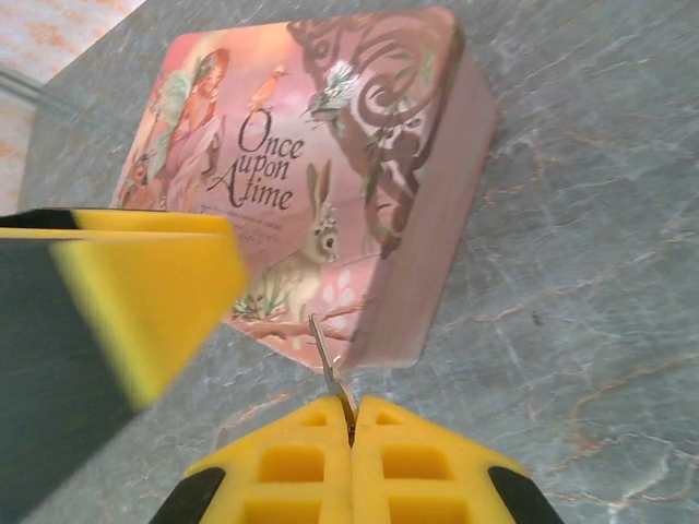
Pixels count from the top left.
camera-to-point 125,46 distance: 57.7 cm
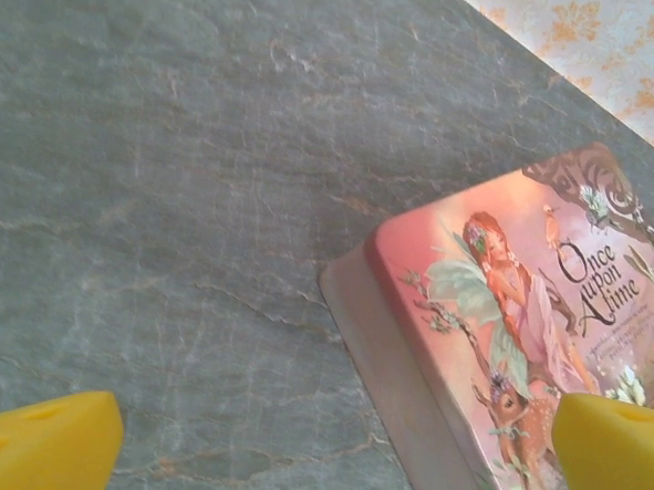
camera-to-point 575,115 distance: 49.6 cm
